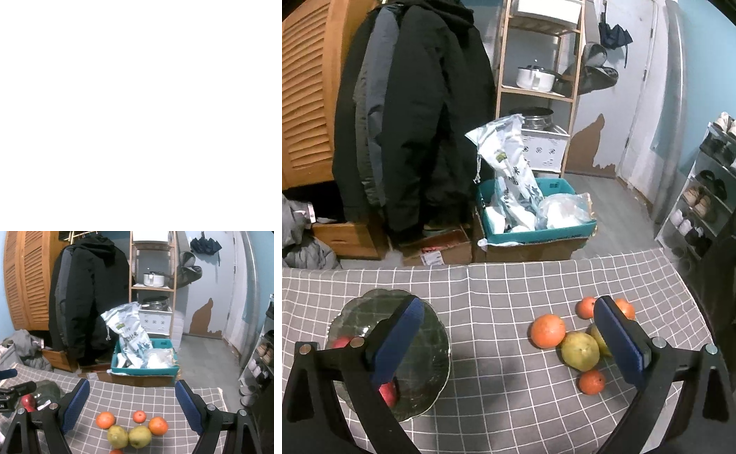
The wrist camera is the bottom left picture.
Prompt: Roughly how far is pixel (162, 406) from pixel (119, 258) in the actual scene?
Response: 95.7 centimeters

Prompt: Roughly how far is pixel (109, 360) from pixel (206, 325) in the actual scene?
Response: 140.0 centimeters

Prompt: Roughly how far is pixel (117, 327) from pixel (163, 328) in the actual scene?
Response: 34.1 centimeters

Prompt: From where this photo was taken, how far away is pixel (117, 327)?
Response: 61.3 centimeters

Prompt: Of pixel (98, 274) and pixel (206, 325), which lies nearer to the camera?
Response: Pixel (98, 274)

